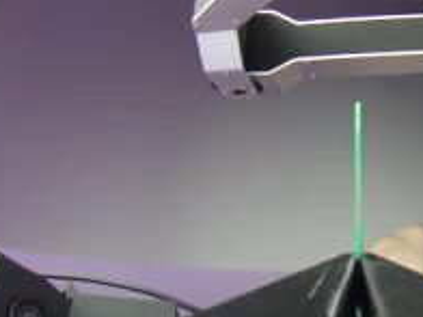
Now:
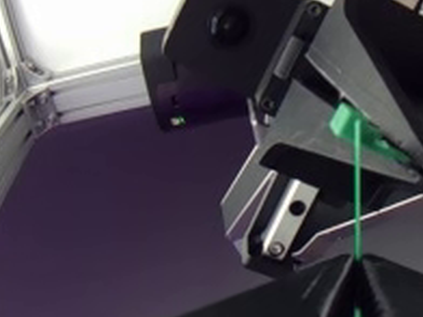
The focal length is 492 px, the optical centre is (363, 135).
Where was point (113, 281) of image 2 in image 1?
[65, 126]
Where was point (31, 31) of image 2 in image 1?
out of view
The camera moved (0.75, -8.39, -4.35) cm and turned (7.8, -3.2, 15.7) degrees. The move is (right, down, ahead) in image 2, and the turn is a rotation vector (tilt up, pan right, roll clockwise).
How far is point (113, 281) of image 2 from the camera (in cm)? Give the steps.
Same point in image 1: (65, 126)
Lens distortion: too large to triangulate
Depth by eye ≈ 146.8 cm
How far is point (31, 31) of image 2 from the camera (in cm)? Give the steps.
Same point in image 1: out of view, so can't triangulate
Depth by eye ≈ 66.3 cm
